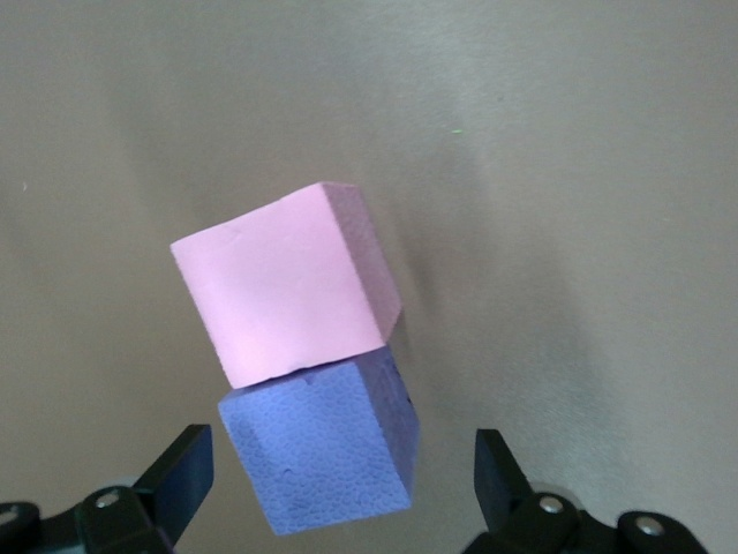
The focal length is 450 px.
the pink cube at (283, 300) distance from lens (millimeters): 157
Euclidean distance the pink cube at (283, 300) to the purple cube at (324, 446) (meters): 0.06
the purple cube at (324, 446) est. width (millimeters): 82
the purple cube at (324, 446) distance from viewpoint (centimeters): 17
